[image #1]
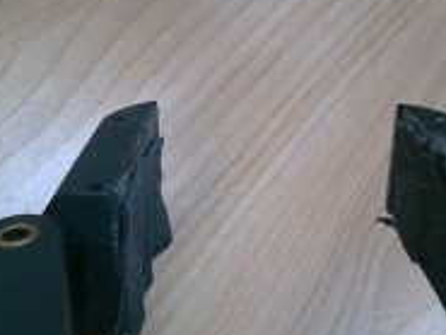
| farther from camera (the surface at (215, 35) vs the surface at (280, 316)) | The surface at (215, 35). |
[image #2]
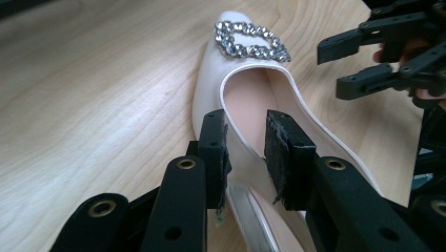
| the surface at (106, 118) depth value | 14.8 centimeters. |
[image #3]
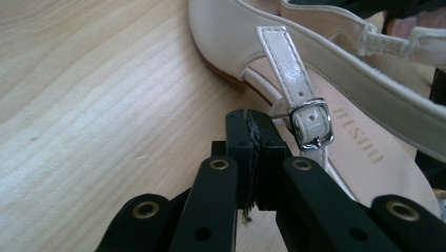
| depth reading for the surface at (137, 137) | 11.8 centimeters. |
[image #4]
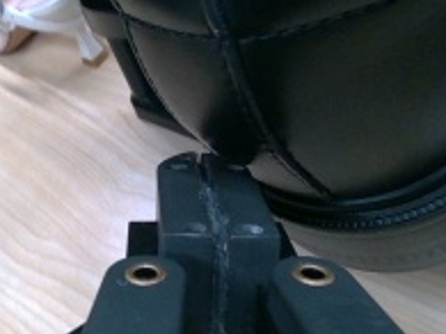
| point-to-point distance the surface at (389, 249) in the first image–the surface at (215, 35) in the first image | 8.8 centimeters. |
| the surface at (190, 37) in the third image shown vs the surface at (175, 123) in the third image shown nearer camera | The surface at (175, 123) in the third image shown. |
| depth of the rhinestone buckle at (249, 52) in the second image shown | 16.3 centimeters. |
